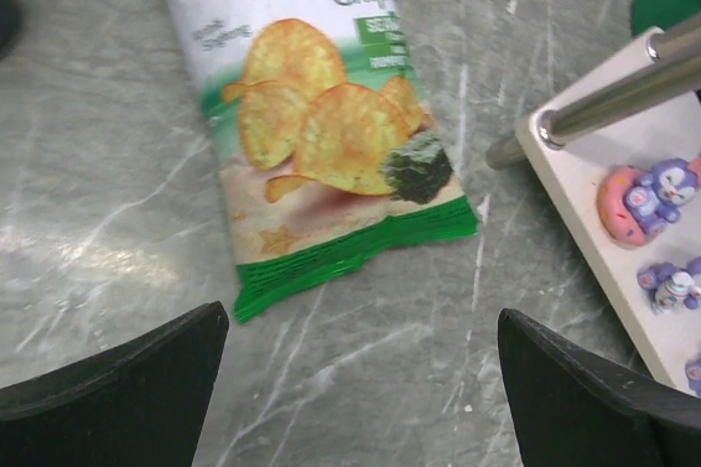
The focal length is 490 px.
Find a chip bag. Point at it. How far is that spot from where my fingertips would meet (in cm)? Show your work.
Where the fingertips would meet: pixel (359, 316), depth ≈ 14.9 cm
Chip bag: pixel (337, 175), depth ≈ 27.6 cm
Ahead = object depth - fingertip depth = 27.6 - 14.9 = 12.7 cm
Right of the fingertips ≈ -1.7 cm
Down from the fingertips ≈ -6.5 cm
Straight-line distance = √(ahead² + right² + down²) = √(12.7² + (-1.7)² + (-6.5)²) = 14.4 cm
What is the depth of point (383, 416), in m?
0.349
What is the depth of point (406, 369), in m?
0.361
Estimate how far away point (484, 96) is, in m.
0.419
